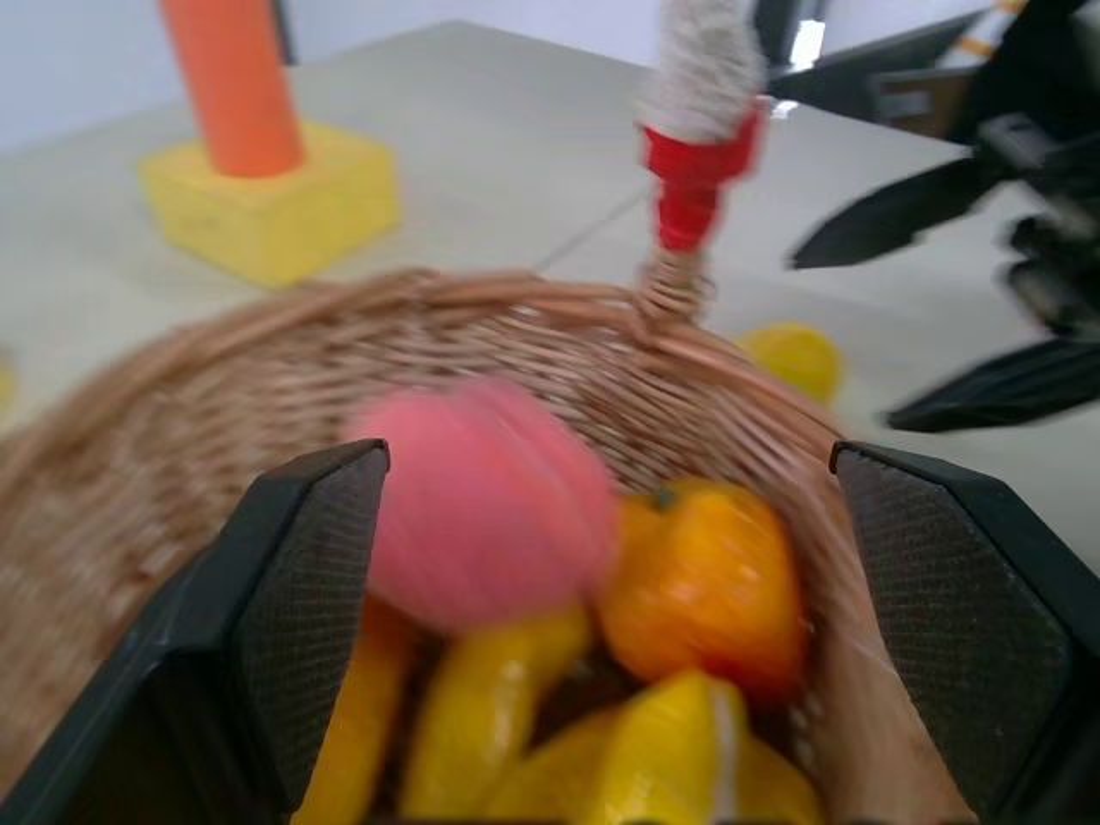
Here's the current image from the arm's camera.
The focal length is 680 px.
If someone looked at this image through the back of the sheet, on which side of the orange fruit @ (710, 586) would they see the yellow fruits, left or right?

Right.

If a tracker's offset is estimated x minus true x (rightward positive), and it put the estimate on the yellow fruits when the truth was the orange fruit @ (710, 586), is the offset negative or positive?

Negative.

